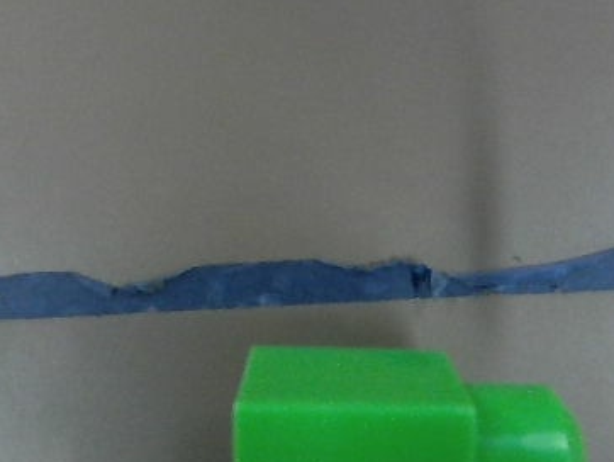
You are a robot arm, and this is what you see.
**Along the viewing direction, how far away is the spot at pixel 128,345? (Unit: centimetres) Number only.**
17.9

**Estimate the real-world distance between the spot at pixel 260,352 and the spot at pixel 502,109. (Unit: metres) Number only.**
0.077

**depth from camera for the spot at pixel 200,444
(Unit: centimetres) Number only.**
18.1

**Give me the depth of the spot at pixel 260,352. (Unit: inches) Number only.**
5.7

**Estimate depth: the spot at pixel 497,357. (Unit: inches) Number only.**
7.0

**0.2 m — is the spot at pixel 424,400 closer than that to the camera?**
Yes

